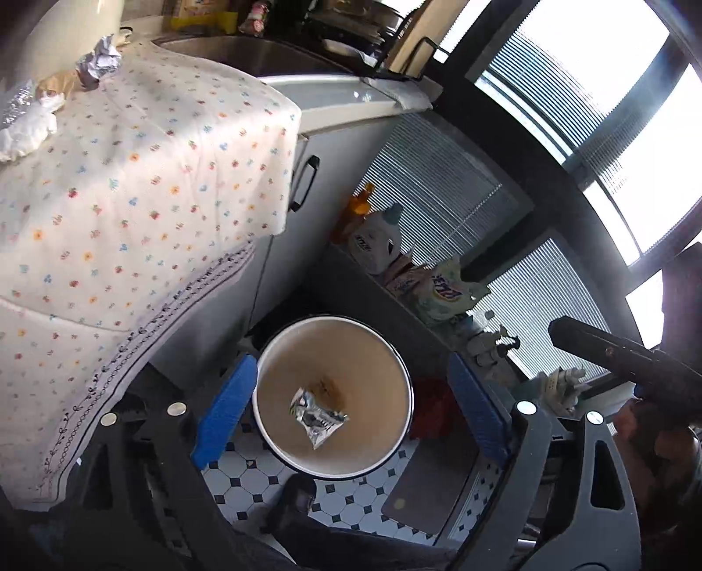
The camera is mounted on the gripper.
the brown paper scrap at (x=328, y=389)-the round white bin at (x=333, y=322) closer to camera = The round white bin
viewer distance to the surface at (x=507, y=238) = 70 cm
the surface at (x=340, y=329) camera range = 42 cm
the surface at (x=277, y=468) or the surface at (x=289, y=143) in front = The surface at (x=289, y=143)
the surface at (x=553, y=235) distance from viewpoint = 61 cm
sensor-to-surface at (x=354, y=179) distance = 64 cm
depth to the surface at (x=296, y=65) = 43 cm
